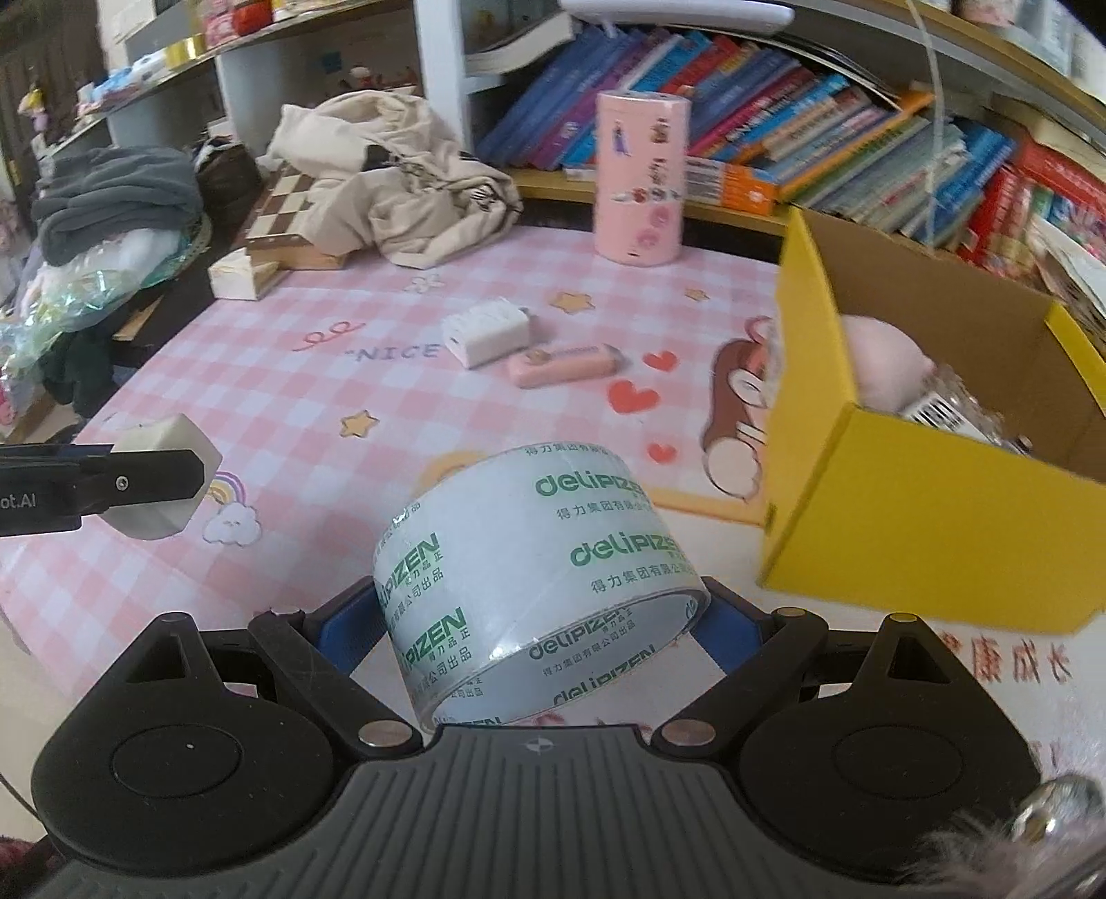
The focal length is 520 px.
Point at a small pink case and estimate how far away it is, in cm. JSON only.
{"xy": [560, 365], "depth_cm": 33.6}
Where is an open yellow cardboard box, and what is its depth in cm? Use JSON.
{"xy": [898, 526], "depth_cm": 17.2}
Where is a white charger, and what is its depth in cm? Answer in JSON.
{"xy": [484, 330], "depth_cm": 34.8}
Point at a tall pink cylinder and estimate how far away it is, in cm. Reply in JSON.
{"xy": [641, 178], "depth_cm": 39.7}
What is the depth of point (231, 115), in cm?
57.2
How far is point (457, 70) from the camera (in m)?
0.43
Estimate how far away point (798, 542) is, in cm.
20.0
